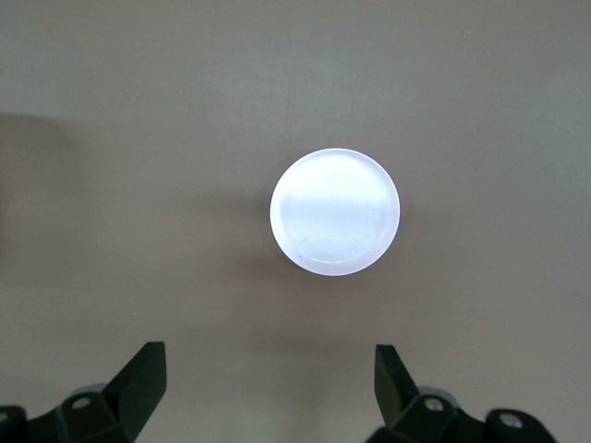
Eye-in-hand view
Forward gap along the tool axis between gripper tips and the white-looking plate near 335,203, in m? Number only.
0.364
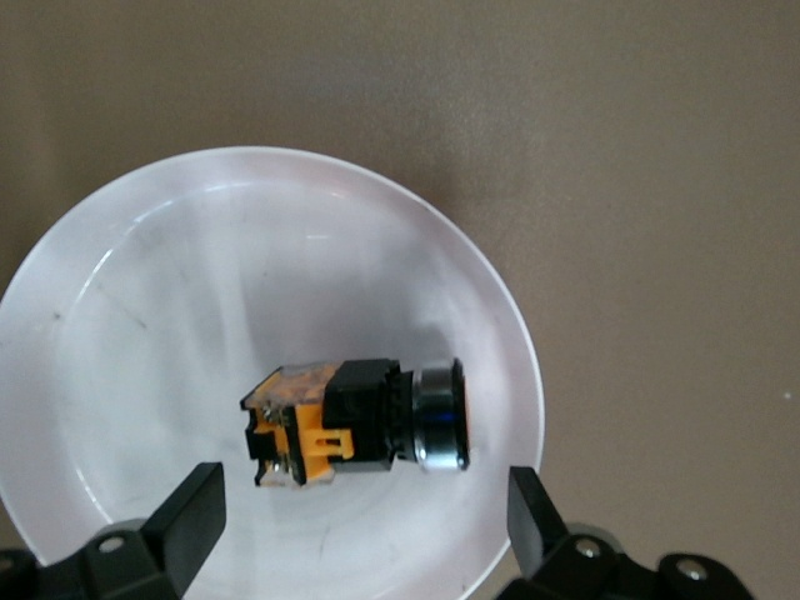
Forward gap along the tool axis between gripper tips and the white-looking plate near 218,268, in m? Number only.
0.011
